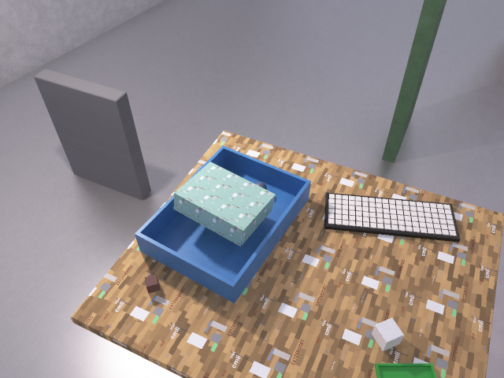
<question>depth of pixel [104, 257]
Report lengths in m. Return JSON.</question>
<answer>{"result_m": 2.13}</answer>
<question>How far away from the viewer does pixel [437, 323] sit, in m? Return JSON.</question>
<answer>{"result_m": 1.04}</answer>
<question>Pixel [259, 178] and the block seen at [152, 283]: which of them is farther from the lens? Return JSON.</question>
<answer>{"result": "pixel [259, 178]"}</answer>
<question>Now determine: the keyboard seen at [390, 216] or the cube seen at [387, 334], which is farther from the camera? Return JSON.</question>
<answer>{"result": "keyboard"}</answer>
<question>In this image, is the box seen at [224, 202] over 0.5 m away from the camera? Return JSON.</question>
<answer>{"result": true}</answer>
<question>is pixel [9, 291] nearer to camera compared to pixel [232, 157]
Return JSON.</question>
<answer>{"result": false}</answer>
